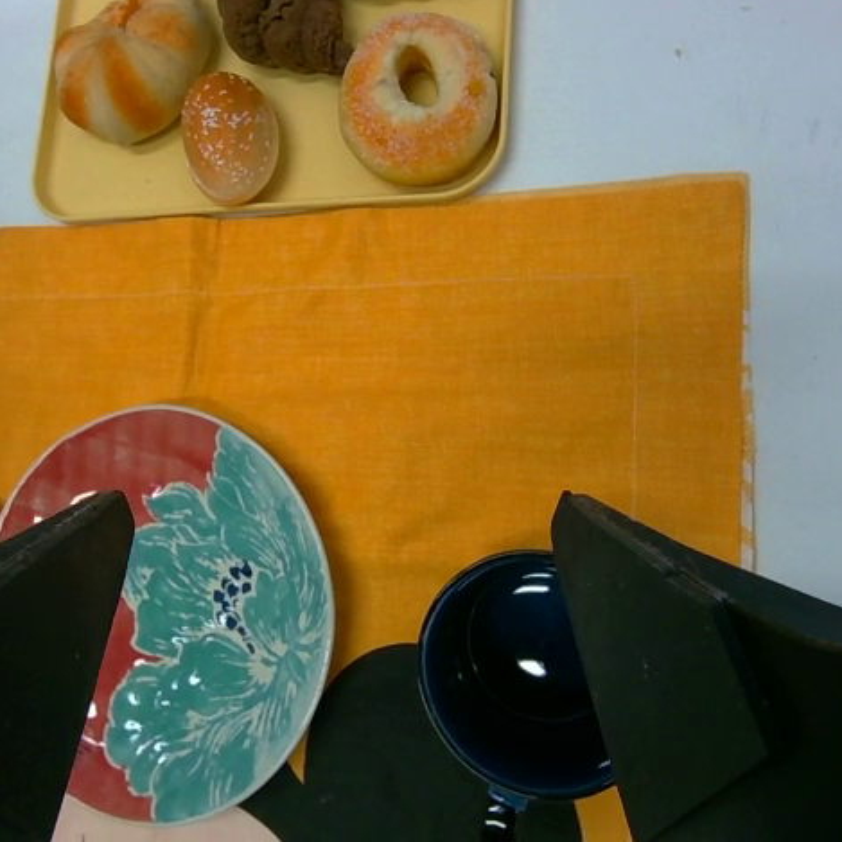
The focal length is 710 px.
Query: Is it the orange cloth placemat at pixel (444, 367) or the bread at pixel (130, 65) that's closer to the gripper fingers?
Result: orange cloth placemat
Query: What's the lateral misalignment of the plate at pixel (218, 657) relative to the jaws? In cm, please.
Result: left: 6.3
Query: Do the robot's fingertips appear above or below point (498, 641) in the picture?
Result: Above
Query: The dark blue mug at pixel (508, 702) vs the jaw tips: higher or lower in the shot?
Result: Lower
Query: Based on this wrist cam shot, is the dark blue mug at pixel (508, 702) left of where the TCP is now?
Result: No
